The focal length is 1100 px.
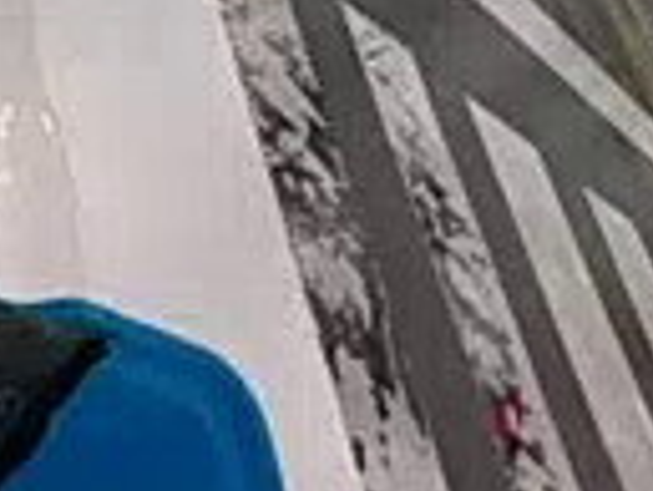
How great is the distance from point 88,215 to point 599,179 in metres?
4.677

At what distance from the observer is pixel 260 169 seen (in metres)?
0.598

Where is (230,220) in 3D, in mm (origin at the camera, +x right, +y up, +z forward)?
(-49, 12, 539)

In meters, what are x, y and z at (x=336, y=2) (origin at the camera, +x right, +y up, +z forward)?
(0.011, 0.714, 3.416)

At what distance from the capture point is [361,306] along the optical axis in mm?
2457

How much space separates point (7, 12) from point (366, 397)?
1.834 m

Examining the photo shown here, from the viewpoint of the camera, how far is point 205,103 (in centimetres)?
58.6

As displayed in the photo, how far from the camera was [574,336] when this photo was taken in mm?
3570

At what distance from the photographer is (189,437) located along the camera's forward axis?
0.315 meters

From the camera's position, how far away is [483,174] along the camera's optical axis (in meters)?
3.678

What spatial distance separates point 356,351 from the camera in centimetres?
233.3

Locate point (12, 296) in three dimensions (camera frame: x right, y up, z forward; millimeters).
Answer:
(-113, -18, 383)

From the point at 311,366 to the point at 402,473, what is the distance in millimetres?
1725

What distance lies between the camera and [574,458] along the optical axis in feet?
9.926

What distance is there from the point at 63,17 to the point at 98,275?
147 millimetres

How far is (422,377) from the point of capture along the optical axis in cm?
252.7
